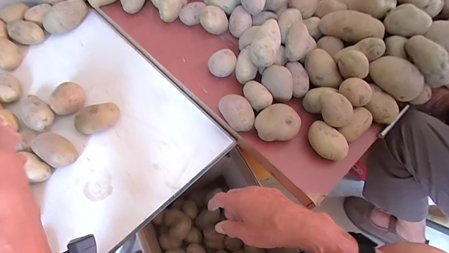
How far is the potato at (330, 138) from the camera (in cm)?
46.2
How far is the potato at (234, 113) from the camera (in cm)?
47.8
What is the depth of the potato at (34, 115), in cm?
47.5
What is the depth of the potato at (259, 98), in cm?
48.3
